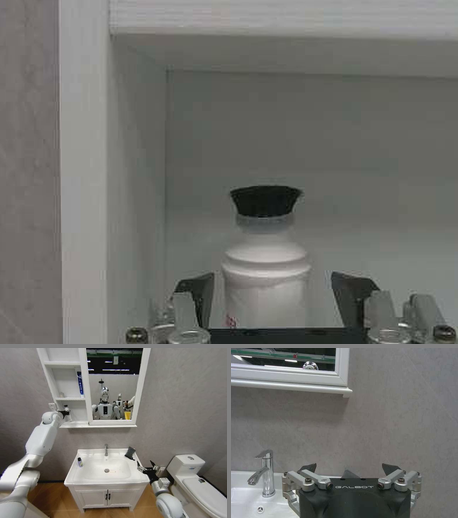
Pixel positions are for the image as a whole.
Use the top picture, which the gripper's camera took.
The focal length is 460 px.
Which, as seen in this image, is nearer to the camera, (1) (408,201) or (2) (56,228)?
(1) (408,201)

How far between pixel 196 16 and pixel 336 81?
112mm

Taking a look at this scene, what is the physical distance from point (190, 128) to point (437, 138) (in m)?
0.14

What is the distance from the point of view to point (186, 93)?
0.26m

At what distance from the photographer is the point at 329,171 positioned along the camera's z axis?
0.25 meters

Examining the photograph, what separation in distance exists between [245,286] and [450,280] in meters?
0.13

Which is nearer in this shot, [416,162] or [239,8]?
[239,8]

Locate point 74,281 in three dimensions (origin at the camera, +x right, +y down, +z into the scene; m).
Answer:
(-0.056, 0.040, 0.170)

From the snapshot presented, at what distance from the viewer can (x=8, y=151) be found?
0.28 m

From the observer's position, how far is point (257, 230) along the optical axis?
196 millimetres

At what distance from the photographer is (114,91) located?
174 millimetres

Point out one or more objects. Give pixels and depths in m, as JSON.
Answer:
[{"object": "black cap", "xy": [267, 201], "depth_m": 0.195}]

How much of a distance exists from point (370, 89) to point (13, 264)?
0.769 feet

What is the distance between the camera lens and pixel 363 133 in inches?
9.85

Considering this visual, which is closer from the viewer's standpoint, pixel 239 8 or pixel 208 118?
pixel 239 8

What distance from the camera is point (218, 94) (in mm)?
256

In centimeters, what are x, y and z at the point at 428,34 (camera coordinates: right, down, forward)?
(6.9, -4.7, 15.5)

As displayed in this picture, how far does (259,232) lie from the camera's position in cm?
19.6
